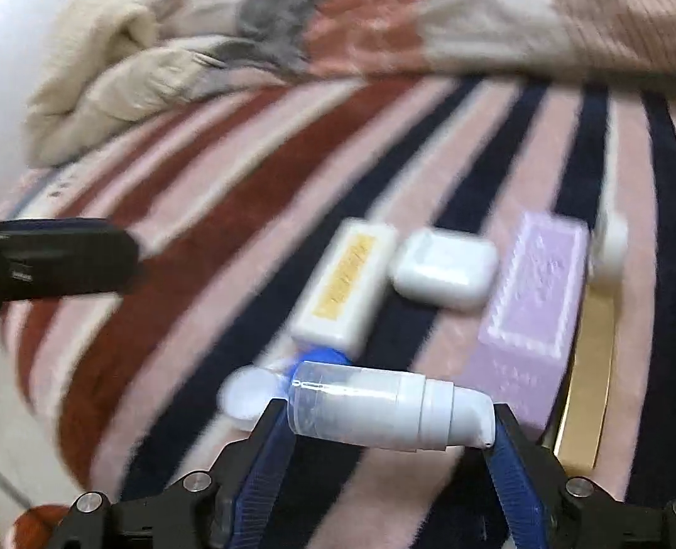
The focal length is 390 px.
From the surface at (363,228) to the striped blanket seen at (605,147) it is 213 mm.
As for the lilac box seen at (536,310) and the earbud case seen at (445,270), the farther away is the earbud case.
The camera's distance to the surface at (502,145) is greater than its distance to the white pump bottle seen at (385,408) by 170 mm.
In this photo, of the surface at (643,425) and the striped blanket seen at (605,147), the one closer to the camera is the surface at (643,425).
